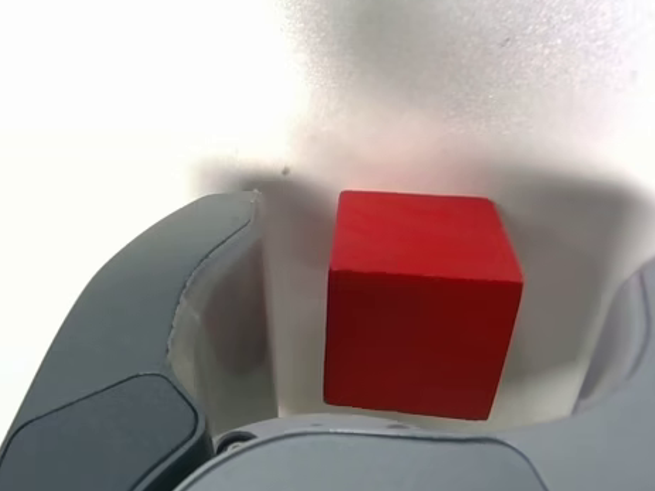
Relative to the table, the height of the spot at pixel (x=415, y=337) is 43 millimeters.
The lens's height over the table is 140 millimeters.
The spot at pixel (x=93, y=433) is 95 millimeters above the table.
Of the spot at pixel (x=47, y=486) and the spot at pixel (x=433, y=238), the spot at pixel (x=47, y=486) is higher.
